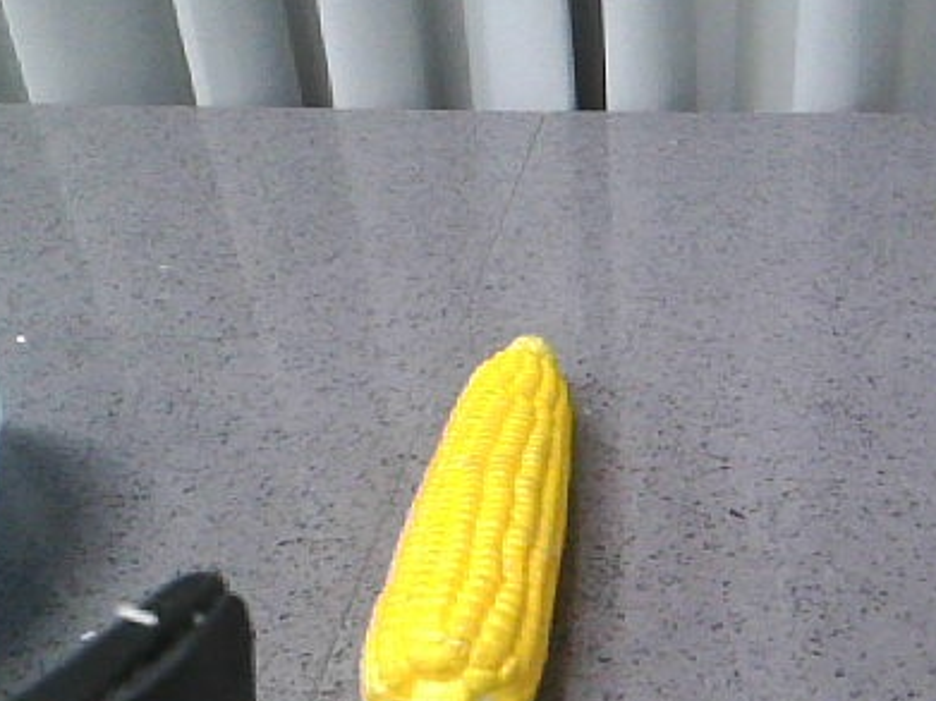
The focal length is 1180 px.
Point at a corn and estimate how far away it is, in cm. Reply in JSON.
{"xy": [458, 635], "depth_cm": 30.5}
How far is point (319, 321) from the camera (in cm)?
52.0
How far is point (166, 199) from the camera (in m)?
0.627
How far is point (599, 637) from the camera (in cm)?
36.3
